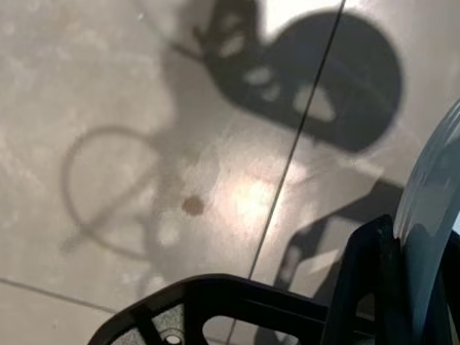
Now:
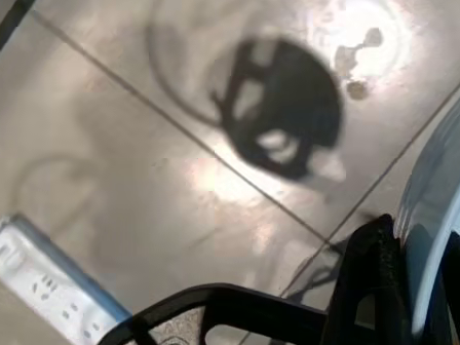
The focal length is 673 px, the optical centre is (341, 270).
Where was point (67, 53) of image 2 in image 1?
out of view
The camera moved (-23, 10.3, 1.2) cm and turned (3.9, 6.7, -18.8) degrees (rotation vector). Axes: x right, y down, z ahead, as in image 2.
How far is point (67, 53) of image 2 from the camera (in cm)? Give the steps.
Same point in image 1: out of view, so can't triangulate
Depth by eye ≈ 63.8 cm
